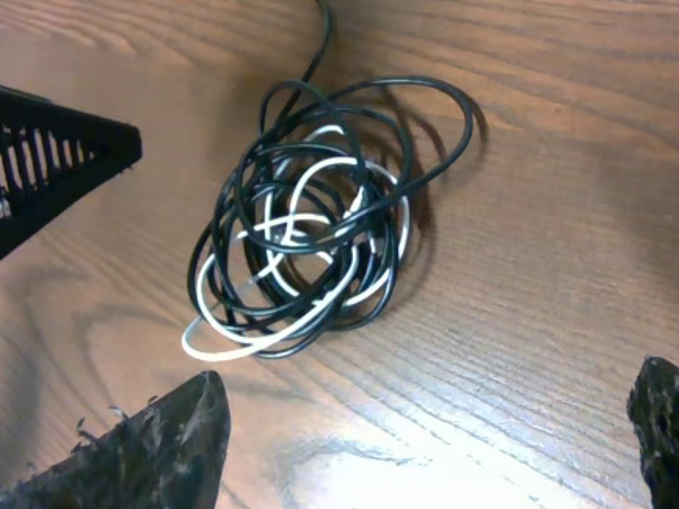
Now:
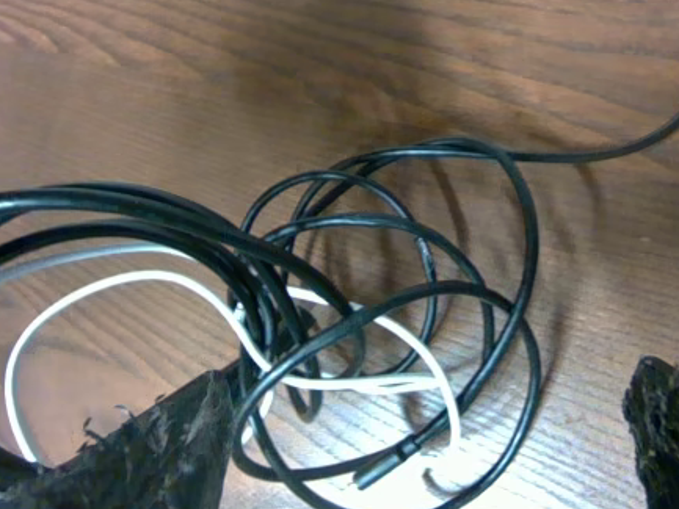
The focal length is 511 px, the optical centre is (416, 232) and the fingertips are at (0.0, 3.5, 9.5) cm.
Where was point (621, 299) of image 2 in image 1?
[647, 268]
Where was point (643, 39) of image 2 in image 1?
[669, 48]
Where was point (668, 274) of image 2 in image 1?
out of view
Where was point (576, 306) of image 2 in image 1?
[607, 273]
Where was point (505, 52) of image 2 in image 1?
[547, 57]
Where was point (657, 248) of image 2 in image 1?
out of view
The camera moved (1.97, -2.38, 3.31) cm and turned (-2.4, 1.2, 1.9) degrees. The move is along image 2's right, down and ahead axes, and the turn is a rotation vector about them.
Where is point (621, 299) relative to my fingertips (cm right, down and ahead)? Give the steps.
In image 1: (647, 268)
Lens distortion: small
With the camera's turn undone = (647, 268) rotated by (2.4, -1.2, -1.9) degrees = (635, 239)
Shift in y = 239 - 299 = -60 px
Pixels from centre = 239 - 232 = 7 px
Depth = (focal length · move down - pixels from centre · move ahead) / shift = (511 · (-2.38) - 7 · 3.31) / (-60) = (-1216.18 - 23.17) / (-60) = -1239.35 / (-60) = 20.7 cm
Right of the camera = (x - centre x) · depth / focal length = (621 - 416) · 20.7 / 511 = 8.3 cm
Down from the camera = (y - centre y) · depth / focal length = (299 - 232) · 20.7 / 511 = 2.7 cm
From the fingertips = (right, down, depth) - fingertips = (8.3, 2.7, 20.7) - (0.0, 3.5, 9.5) = (8.3, -0.8, 11.2) cm
Between the fingers? no
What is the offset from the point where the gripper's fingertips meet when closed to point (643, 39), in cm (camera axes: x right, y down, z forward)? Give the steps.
In image 1: (669, 48)
Lens distortion: small
With the camera's turn undone = (669, 48) rotated by (2.4, -1.2, -1.9) degrees = (653, 17)
Shift in y = 17 - 39 = -22 px
Pixels from centre = 17 - 232 = -215 px
Depth = (focal length · move down - pixels from centre · move ahead) / shift = (511 · (-2.38) - (-215) · 3.31) / (-22) = (-1216.18 - (-711.65)) / (-22) = -504.53 / (-22) = 22.9 cm
Right of the camera ≈ 10.3 cm
Down from the camera ≈ -8.7 cm
From the fingertips = (right, down, depth) - fingertips = (10.3, -8.7, 22.9) - (0.0, 3.5, 9.5) = (10.3, -12.2, 13.4) cm
Between the fingers? no
